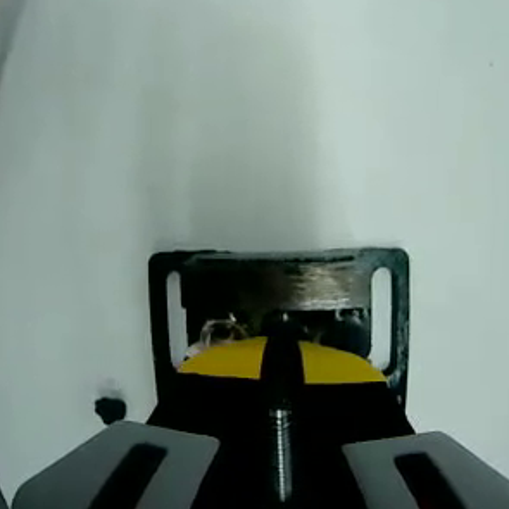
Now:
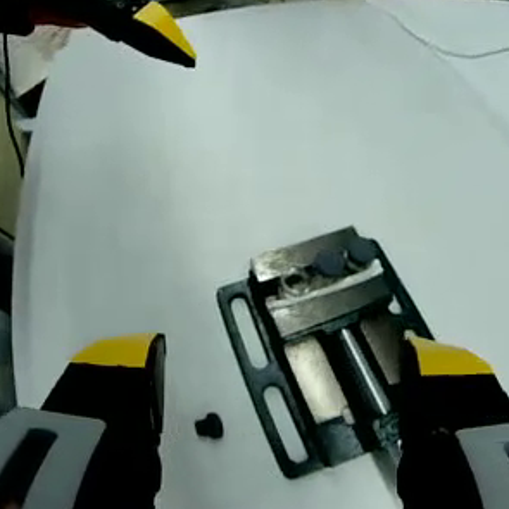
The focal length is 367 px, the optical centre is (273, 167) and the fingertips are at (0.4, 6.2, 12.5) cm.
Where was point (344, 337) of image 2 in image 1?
[275, 414]
